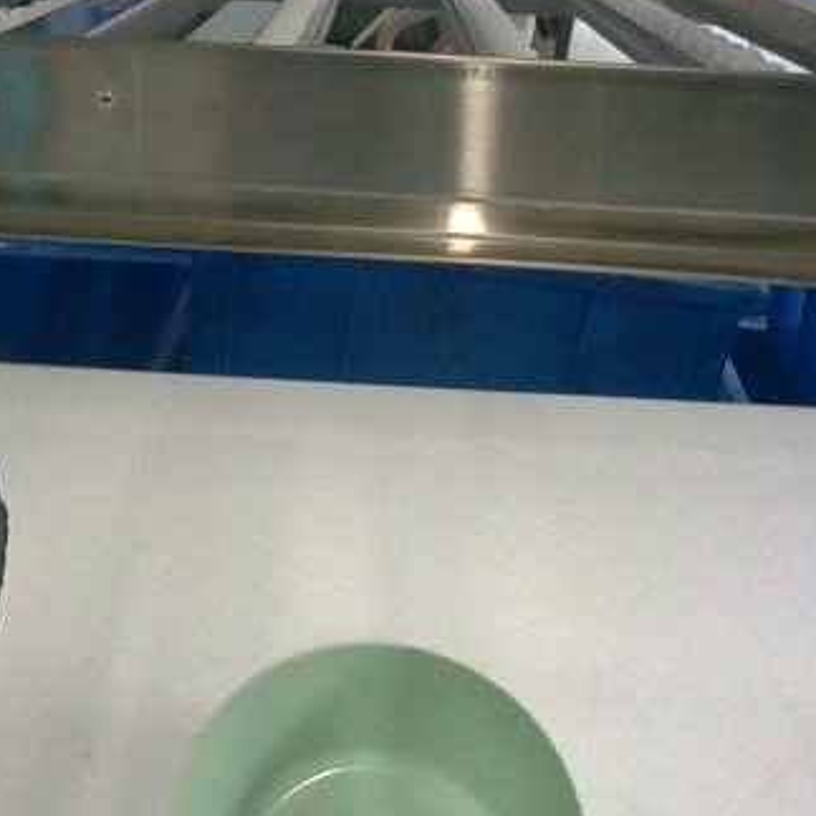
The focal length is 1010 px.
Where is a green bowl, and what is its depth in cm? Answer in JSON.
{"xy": [380, 769], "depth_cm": 35.8}
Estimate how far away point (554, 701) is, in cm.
38.8
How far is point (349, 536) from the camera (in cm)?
45.3
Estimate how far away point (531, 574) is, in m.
0.447
